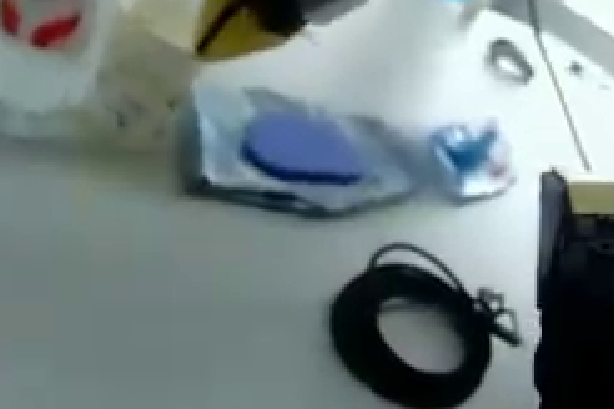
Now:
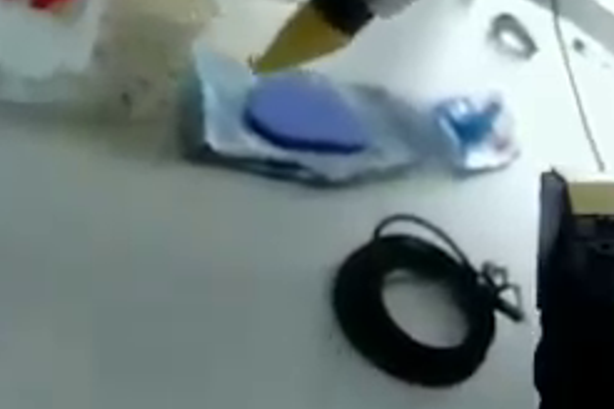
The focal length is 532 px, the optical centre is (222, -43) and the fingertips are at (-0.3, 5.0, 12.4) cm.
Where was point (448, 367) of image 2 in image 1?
[444, 392]
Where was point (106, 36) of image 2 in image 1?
[106, 73]
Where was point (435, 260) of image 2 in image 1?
[431, 287]
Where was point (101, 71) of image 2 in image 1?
[101, 106]
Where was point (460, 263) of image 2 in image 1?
[456, 289]
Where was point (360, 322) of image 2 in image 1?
[357, 349]
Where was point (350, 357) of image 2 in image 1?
[347, 382]
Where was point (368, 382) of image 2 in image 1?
[364, 405]
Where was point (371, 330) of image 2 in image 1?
[368, 356]
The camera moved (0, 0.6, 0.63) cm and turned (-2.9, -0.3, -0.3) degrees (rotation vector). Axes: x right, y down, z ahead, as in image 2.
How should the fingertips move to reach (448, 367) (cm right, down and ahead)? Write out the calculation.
In image 1: (444, 392)
Lens distortion: too large to triangulate
Estimated depth ≈ 18.9 cm
Right of the camera ≈ 11.4 cm
Down from the camera ≈ 20.7 cm
From the fingertips = (right, down, depth) - fingertips = (11.4, 20.7, 18.9) - (-0.3, 5.0, 12.4) = (11.7, 15.7, 6.5) cm
Would the fingertips close on that exact spot? no
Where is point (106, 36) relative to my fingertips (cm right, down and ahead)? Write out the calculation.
In image 1: (106, 73)
Lens distortion: small
Without the rotation = (106, 73) rotated by (2.9, 0.3, 0.3) degrees = (109, 44)
Disparity in y = 44 - 36 = 8 px, too small to triangulate
Estimated depth ≈ 28.8 cm
Right of the camera ≈ -6.5 cm
Down from the camera ≈ 4.4 cm
From the fingertips = (right, down, depth) - fingertips = (-6.5, 4.4, 28.8) - (-0.3, 5.0, 12.4) = (-6.2, -0.6, 16.4) cm
Would the fingertips close on that exact spot? no
